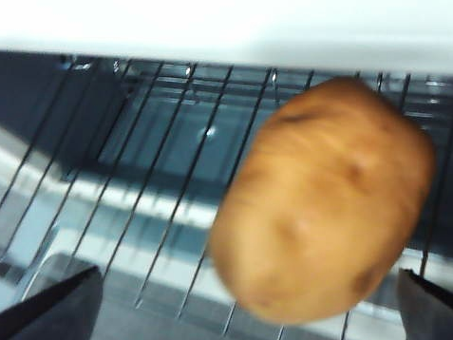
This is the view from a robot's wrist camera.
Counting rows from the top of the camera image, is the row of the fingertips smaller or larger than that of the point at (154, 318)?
Smaller.

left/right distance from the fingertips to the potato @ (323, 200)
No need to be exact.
Right by 2 cm.

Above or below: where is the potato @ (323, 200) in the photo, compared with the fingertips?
Above.

